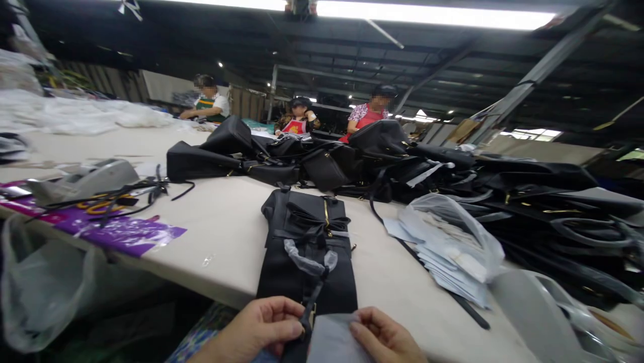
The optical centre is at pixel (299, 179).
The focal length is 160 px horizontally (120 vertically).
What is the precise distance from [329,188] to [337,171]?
98 mm

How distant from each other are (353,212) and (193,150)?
2.272 ft

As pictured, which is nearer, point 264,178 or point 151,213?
point 151,213

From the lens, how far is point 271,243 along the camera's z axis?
0.365m

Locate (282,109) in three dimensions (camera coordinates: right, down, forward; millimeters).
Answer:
(-342, -1896, 3217)

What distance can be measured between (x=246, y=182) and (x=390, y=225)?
598 mm

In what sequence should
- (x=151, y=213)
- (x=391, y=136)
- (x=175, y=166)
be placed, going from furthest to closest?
(x=391, y=136) > (x=175, y=166) > (x=151, y=213)

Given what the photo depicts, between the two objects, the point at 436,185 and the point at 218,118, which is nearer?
the point at 436,185

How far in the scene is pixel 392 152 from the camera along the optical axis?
68.9 centimetres

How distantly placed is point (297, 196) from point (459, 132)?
4.597ft

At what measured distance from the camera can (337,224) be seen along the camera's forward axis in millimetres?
443

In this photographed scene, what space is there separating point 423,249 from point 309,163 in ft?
1.879

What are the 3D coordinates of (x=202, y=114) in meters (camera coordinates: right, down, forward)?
(-1.089, -0.975, 1.777)

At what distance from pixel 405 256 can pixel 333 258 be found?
0.254 metres

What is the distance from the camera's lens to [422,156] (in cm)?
66.3

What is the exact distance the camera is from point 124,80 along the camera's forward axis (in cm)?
278.3

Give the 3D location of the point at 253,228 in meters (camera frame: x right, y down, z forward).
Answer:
(-0.130, 0.182, 0.450)

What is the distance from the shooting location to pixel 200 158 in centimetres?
62.2

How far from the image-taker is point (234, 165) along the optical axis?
71.5 centimetres

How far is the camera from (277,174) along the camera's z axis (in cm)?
69.3

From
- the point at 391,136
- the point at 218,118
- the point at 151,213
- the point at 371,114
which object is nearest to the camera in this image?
the point at 151,213

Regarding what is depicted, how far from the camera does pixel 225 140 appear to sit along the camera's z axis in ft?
2.395

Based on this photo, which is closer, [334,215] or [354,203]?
[334,215]
